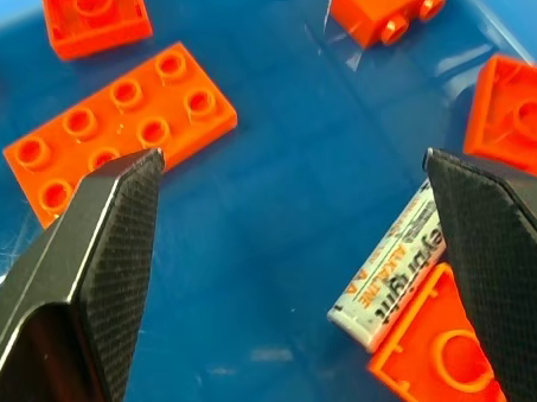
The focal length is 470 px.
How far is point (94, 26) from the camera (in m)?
0.148
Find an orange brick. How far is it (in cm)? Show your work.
Position in the image: (166, 104)
Edges: (26, 196), (212, 81)
Span in pixels = √((212 − 26)² + (196 − 81)²) = 219 px
Physical span ≈ 6.0 cm
Depth = focal length × physical span / span in pixels = 470 × 6.0 / 219 = 12.9 cm
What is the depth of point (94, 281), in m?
0.062
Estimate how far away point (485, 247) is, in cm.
7.8
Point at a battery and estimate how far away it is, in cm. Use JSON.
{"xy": [385, 282], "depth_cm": 11.2}
